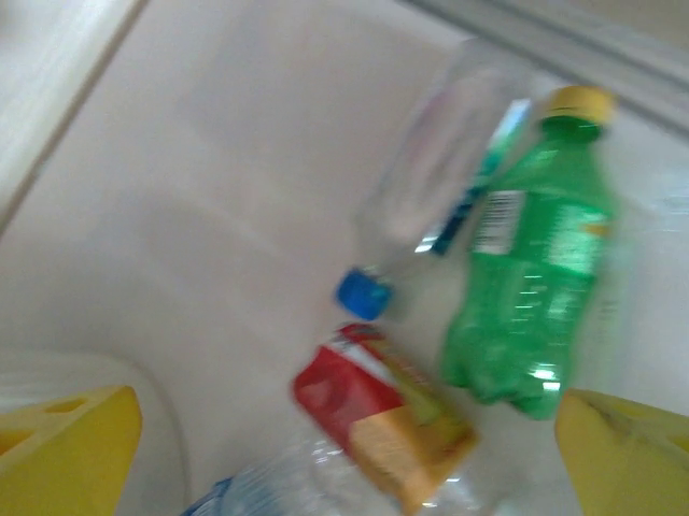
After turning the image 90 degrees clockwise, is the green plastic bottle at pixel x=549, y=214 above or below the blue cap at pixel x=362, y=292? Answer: below
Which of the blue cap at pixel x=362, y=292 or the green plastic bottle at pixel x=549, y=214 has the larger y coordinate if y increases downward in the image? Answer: the blue cap
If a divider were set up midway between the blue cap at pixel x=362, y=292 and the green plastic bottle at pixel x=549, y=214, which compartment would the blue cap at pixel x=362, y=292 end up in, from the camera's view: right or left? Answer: left
